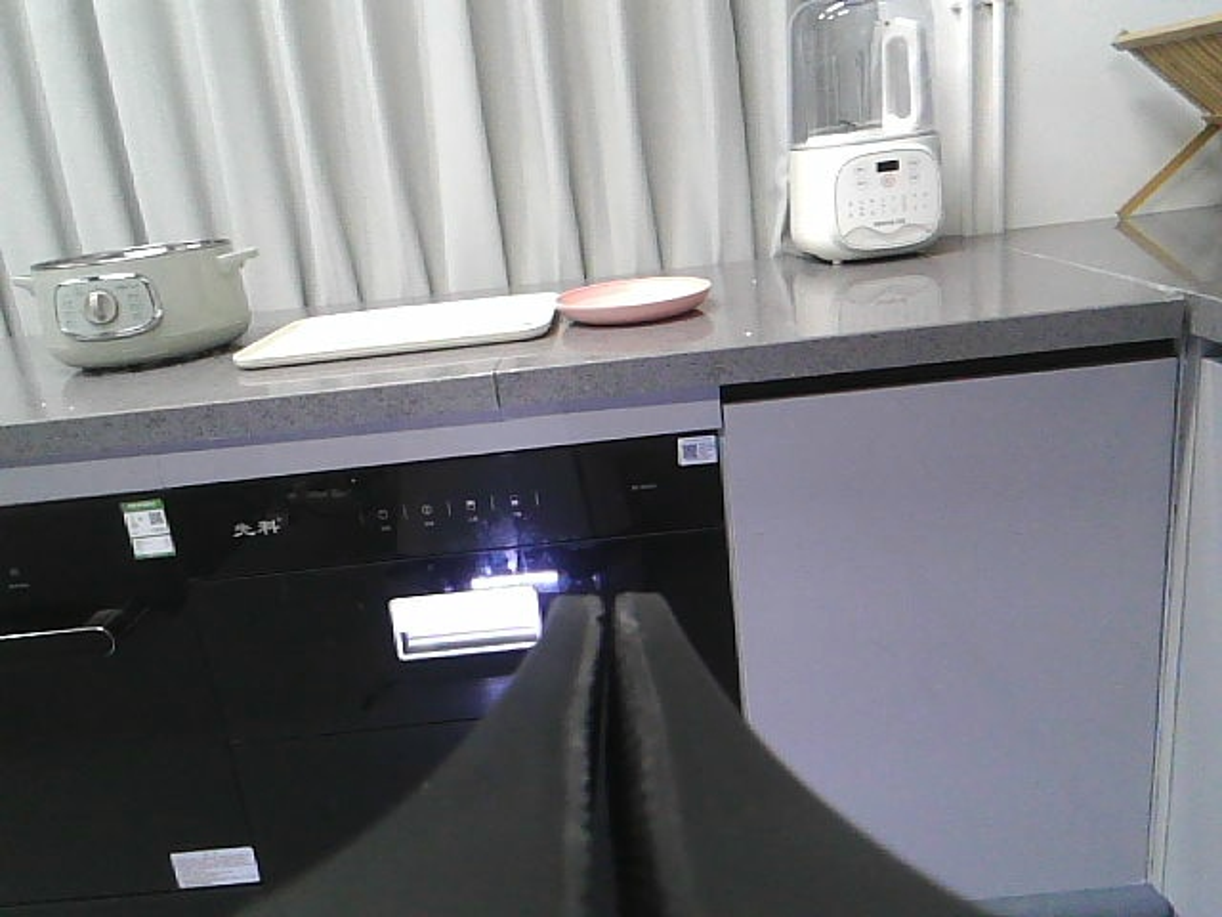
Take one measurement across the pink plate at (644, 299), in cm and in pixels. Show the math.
Real span ~ 17.9 cm
Edge pixels: (558, 309), (706, 293)
Span in the image = sqrt((706 - 558)**2 + (309 - 293)**2) = 149 px
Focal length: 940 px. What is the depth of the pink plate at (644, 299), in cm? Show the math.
Distance from the camera = focal length * real span / span in the image = 940 * 17.9 / 149 = 112.9 cm
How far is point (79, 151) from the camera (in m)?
1.526
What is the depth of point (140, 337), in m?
1.156
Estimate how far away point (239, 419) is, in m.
0.974
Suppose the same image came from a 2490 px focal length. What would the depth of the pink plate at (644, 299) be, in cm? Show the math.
Distance from the camera = focal length * real span / span in the image = 2490 * 17.9 / 149 = 299.1 cm
